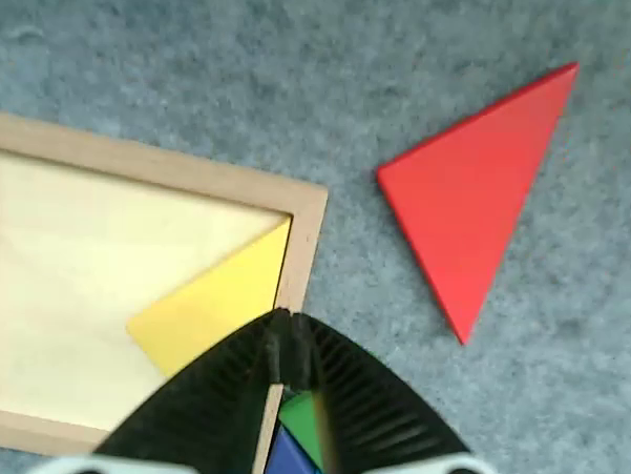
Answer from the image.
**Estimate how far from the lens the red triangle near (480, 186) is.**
14.8 cm

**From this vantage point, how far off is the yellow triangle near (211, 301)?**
16.3 cm

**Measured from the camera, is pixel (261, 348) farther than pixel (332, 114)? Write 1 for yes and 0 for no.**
0

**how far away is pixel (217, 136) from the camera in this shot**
15.7 cm

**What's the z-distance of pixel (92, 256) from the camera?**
16.7 cm

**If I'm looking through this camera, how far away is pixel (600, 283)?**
16.7 cm

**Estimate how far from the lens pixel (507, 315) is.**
17.1 cm

